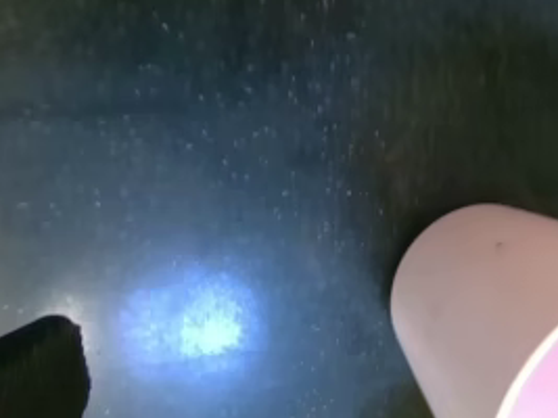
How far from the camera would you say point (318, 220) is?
0.197 metres

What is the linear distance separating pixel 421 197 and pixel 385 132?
24mm

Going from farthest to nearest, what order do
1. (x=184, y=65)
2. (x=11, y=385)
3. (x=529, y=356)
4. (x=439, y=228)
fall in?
(x=439, y=228) > (x=184, y=65) > (x=529, y=356) > (x=11, y=385)

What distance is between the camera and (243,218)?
0.191 m

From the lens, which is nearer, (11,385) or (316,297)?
(11,385)

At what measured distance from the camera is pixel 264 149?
0.187 m

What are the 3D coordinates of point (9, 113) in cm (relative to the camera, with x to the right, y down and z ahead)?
(-6.3, -2.3, 16.9)

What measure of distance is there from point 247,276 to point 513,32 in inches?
4.26

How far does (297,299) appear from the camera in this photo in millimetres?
202

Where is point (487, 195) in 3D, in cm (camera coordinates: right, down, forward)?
(6.7, -0.4, 21.0)

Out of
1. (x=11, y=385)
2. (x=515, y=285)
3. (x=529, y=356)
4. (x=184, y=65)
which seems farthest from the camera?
(x=184, y=65)

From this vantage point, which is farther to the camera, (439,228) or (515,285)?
(439,228)

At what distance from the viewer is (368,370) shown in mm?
214

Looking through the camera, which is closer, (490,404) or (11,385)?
(11,385)

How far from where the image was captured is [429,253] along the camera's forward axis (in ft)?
0.635

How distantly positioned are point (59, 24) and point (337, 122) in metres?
0.075

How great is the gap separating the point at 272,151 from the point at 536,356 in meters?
0.091

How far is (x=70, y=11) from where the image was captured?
6.53 inches

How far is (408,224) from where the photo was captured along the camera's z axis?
0.206m

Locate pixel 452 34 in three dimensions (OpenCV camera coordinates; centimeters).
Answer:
(5.1, -5.1, 19.2)

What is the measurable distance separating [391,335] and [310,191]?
0.056 meters

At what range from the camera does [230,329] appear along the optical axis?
0.653 ft

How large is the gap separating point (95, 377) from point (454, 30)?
0.459 feet
